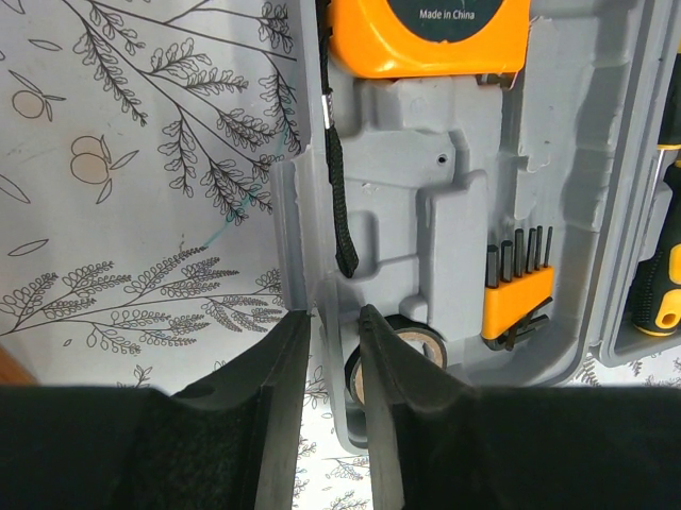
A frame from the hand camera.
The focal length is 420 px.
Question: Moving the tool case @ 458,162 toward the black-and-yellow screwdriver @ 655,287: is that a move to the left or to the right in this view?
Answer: right

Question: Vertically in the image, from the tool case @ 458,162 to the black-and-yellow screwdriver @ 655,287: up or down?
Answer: down

